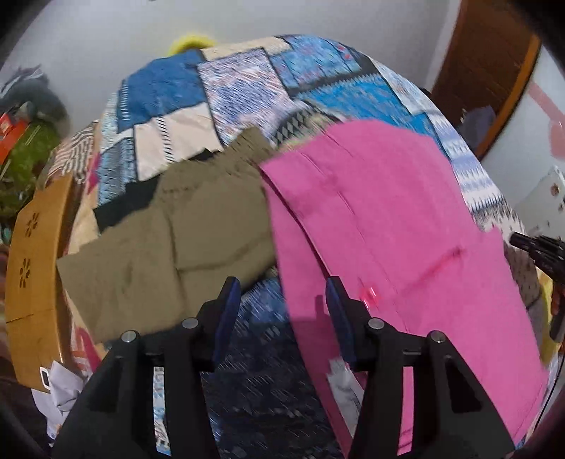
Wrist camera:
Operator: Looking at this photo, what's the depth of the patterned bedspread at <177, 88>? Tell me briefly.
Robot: 35.6 cm or so.
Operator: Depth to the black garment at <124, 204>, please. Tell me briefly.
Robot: About 26.1 cm.
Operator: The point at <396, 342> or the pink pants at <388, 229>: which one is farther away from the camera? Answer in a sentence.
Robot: The pink pants at <388, 229> sit farther back.
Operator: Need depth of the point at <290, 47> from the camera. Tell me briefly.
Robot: Looks like 40.0 cm.
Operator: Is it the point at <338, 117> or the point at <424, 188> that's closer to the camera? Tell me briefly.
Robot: Going with the point at <424, 188>.
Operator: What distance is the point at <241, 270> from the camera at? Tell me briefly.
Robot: About 19.7 cm.
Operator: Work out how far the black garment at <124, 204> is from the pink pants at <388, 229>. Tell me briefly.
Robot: 34.3 cm or so.
